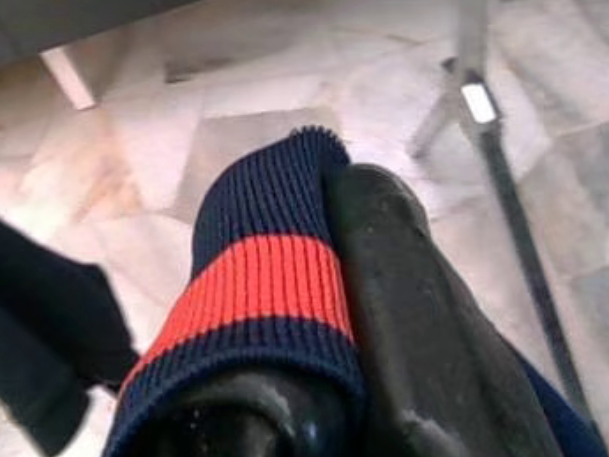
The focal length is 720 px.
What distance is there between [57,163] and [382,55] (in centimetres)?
56.5

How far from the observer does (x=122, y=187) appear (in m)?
1.10

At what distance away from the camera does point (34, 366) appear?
37.4 centimetres

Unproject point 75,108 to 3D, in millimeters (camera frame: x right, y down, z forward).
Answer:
(-411, -214, 1236)

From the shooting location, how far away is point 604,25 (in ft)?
3.51

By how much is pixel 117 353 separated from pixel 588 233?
669 mm

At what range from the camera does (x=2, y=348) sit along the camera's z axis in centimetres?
36.0

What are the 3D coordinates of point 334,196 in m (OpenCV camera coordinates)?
(0.003, -0.004, 0.080)

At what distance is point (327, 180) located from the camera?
0.275 ft

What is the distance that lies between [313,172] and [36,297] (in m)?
0.33

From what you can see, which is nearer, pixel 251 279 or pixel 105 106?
pixel 251 279

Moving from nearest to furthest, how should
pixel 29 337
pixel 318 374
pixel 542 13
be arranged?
pixel 318 374 < pixel 29 337 < pixel 542 13

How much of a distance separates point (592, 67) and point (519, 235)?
0.45 meters

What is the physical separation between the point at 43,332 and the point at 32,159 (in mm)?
888

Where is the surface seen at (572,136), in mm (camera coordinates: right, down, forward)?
(349, -123, 987)

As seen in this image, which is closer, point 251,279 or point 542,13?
point 251,279

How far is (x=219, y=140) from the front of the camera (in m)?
1.12

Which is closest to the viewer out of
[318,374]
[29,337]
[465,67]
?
[318,374]

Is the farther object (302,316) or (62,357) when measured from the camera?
(62,357)

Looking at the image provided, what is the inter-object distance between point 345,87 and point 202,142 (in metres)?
0.24

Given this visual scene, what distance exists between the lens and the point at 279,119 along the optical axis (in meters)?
1.11

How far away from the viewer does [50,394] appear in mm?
385

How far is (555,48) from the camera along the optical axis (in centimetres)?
107.0
